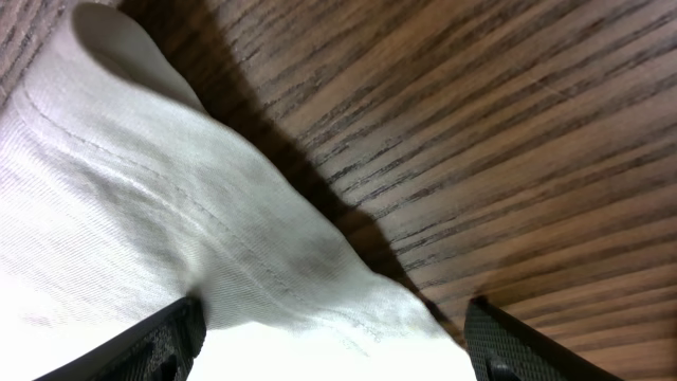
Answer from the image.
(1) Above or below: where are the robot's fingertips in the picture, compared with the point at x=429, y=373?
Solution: The robot's fingertips appear above the point at x=429, y=373 in the picture.
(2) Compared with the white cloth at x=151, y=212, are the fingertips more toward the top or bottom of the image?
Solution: The fingertips are closer to the bottom edge than the white cloth at x=151, y=212.
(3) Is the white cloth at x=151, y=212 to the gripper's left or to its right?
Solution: Looks like left.
